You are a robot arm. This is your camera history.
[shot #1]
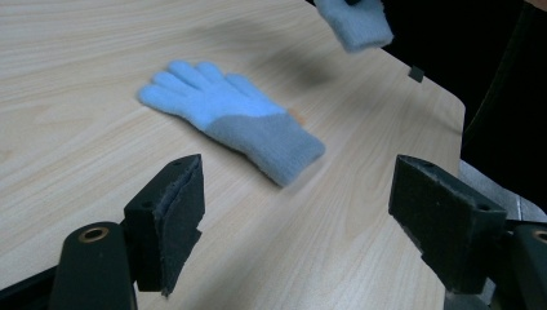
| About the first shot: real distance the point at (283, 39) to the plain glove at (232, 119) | 19.0 centimetres |
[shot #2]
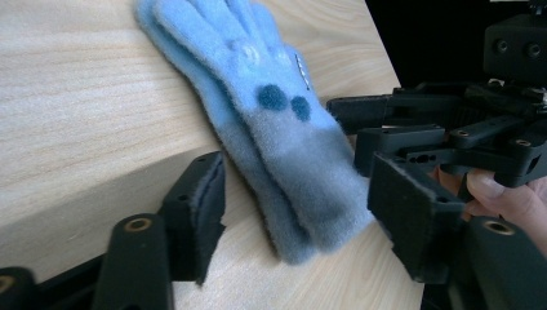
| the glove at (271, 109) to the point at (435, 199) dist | 6.8 centimetres |
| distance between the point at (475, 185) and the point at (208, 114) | 13.8 centimetres |
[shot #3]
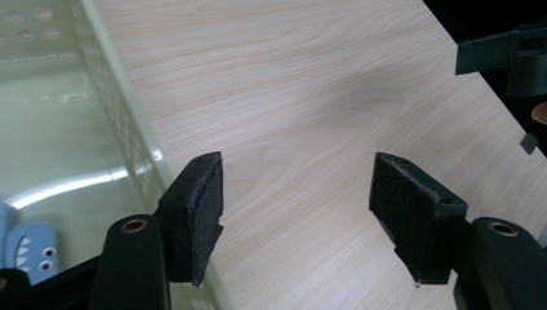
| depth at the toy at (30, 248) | 15.1 centimetres |
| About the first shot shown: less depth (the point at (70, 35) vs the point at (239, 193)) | the point at (239, 193) |
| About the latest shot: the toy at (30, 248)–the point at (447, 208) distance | 19.6 centimetres |
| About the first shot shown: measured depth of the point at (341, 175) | 21.4 centimetres |
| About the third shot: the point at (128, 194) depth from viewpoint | 19.5 centimetres |
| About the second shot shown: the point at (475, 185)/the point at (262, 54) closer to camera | the point at (262, 54) |
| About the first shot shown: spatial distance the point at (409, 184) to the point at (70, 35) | 25.2 centimetres |
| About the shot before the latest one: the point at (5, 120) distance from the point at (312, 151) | 10.0 centimetres |
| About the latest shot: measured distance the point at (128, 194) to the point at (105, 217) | 2.0 centimetres |
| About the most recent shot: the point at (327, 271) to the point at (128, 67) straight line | 23.7 centimetres |
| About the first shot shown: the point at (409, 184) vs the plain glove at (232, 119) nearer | the point at (409, 184) |
